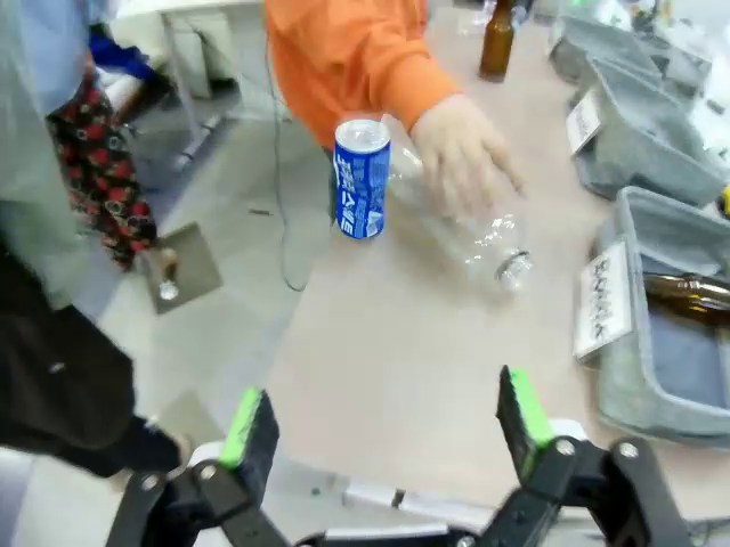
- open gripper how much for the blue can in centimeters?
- 5.6 cm.
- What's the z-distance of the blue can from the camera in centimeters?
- 38.5 cm.
